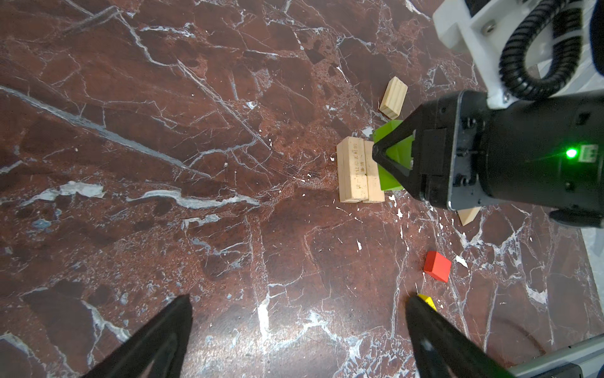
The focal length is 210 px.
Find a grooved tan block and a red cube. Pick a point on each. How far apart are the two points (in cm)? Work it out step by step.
Grooved tan block: pixel (391, 106), depth: about 32.7 cm
Red cube: pixel (437, 266), depth: about 29.9 cm
Offset across the image: about 22.8 cm
Depth offset = 32.7 - 29.9 = 2.8 cm
Total distance = sqrt(offset across the image^2 + depth offset^2) = sqrt(22.8^2 + 2.8^2) = 23.0 cm
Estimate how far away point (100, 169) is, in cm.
20.3
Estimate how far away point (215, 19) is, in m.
0.272
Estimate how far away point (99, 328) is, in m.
0.182
